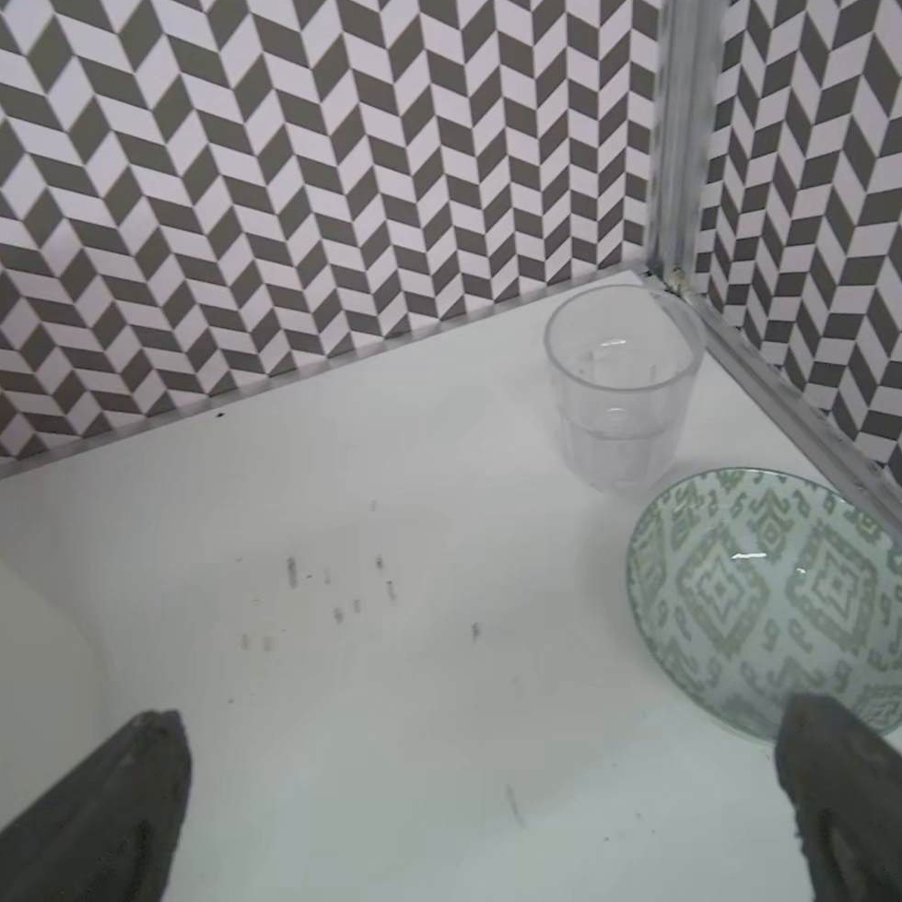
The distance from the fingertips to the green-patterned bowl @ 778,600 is 26.6 cm.
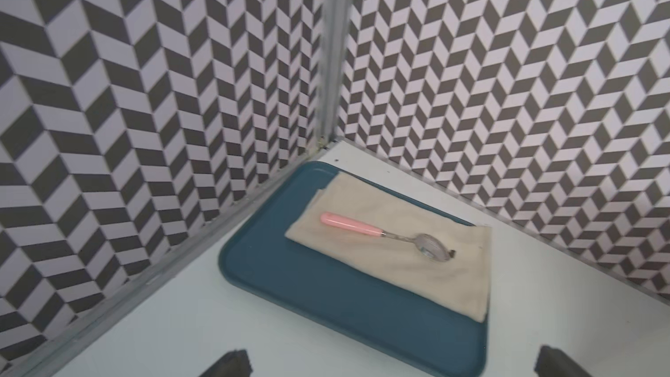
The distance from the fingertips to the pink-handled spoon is 32.5 cm.
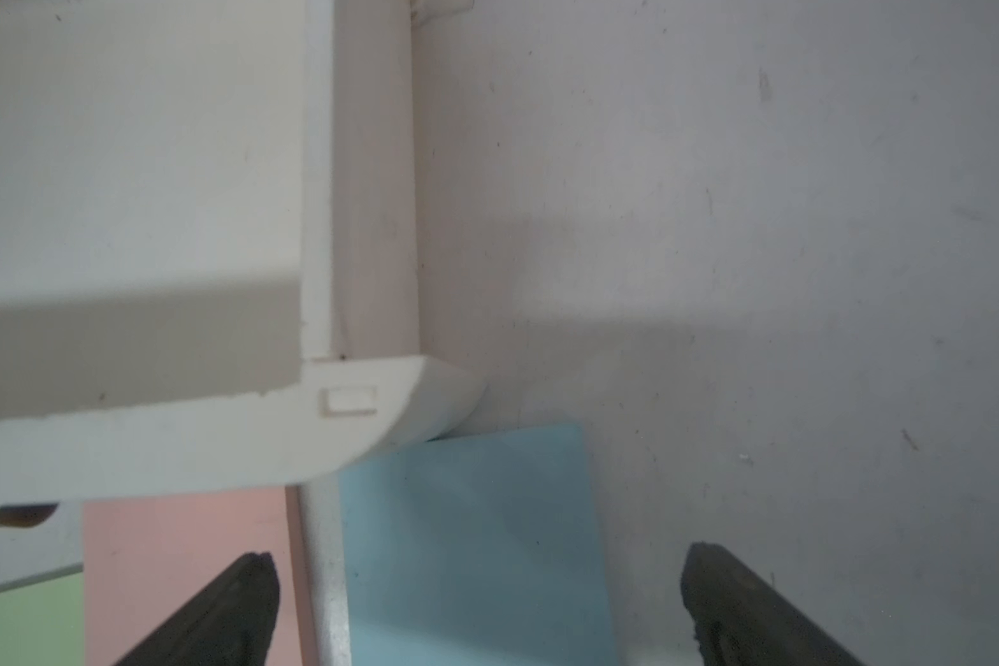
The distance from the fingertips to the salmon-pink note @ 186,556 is 10.4 cm.
